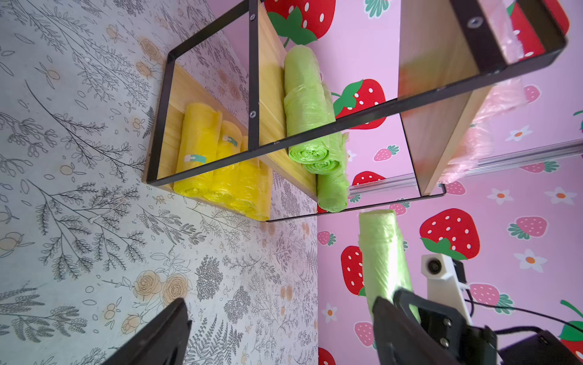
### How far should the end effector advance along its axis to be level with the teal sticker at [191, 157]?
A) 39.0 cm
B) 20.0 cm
B

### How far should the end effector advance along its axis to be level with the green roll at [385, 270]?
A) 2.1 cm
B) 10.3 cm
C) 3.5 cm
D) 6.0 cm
B

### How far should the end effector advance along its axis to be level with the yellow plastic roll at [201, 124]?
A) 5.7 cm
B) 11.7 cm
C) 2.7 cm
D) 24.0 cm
D

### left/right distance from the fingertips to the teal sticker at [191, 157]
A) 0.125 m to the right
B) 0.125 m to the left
B

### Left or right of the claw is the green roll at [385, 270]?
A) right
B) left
A

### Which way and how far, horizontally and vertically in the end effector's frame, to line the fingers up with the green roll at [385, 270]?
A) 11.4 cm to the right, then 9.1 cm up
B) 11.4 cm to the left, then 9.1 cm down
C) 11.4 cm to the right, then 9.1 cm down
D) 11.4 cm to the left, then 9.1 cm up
C

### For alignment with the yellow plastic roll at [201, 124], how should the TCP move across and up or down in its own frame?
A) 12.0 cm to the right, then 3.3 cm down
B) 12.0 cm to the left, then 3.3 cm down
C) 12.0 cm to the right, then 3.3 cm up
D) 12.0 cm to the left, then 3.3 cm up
D

